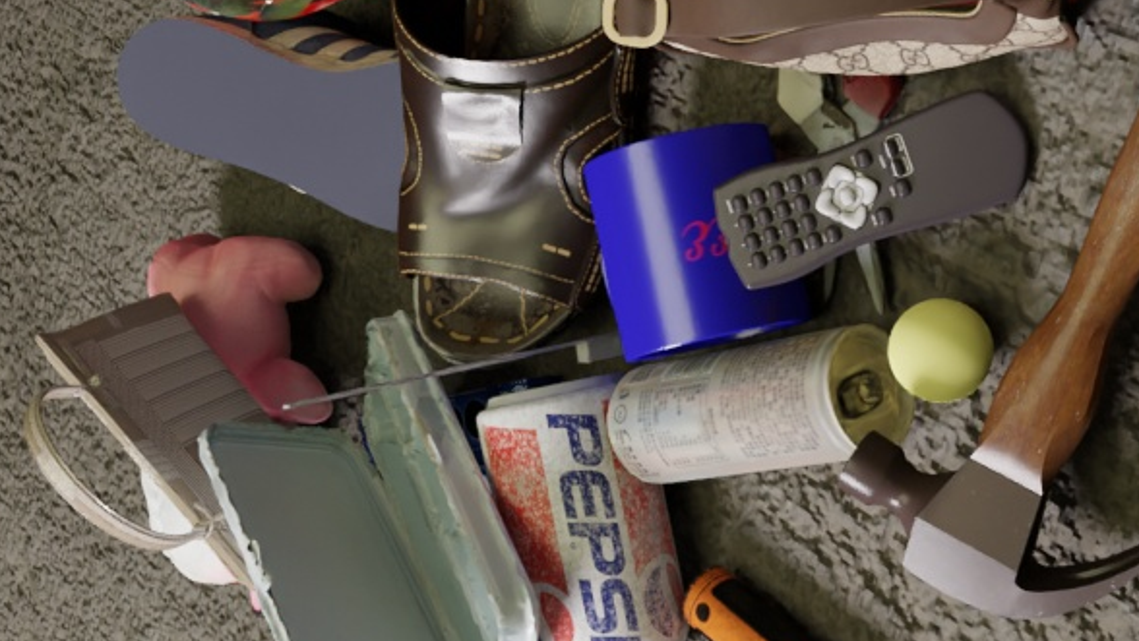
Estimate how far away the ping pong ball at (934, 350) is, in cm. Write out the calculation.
Edges: (886, 350), (994, 350)
Real size across the view ≈ 4.1 cm
Size in the image = 994 - 886 = 108 px
Focal length ≈ 1780 px
Depth = focal length · real size / size in the image = 1780 · 4.1 / 108 = 67.6 cm
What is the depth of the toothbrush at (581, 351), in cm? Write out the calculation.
Edges: (284, 410), (616, 344)
Real size across the view ≈ 14.8 cm
Size in the image = √((616 - 284)² + (410 - 344)²) = 338 px
Depth = focal length · real size / size in the image = 1780 · 14.8 / 338 = 77.9 cm
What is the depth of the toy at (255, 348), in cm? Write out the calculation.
Edges: (197, 234), (222, 586)
Real size across the view ≈ 20.4 cm
Size in the image = √((222 - 197)² + (586 - 234)²) = 353 px
Depth = focal length · real size / size in the image = 1780 · 20.4 / 353 = 102.9 cm
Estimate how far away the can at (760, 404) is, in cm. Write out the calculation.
Edges: (611, 447), (910, 395)
Real size across the view ≈ 12.7 cm
Size in the image = √((910 - 611)² + (447 - 395)²) = 303 px
Depth = focal length · real size / size in the image = 1780 · 12.7 / 303 = 74.6 cm
